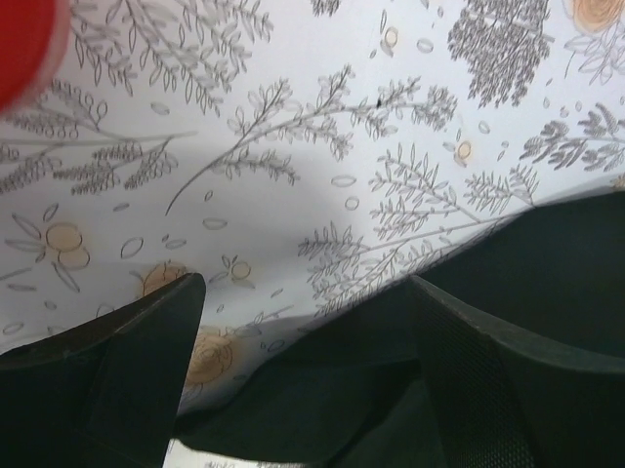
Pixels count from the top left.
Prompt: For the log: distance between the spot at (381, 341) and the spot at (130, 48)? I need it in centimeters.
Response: Approx. 15.1 cm

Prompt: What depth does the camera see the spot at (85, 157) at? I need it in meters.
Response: Approx. 0.122 m

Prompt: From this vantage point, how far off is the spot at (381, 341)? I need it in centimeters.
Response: Approx. 17.7 cm

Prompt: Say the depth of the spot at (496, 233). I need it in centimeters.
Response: Approx. 20.7 cm

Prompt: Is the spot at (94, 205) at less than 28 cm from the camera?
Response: Yes

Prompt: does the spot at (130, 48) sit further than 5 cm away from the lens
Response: Yes

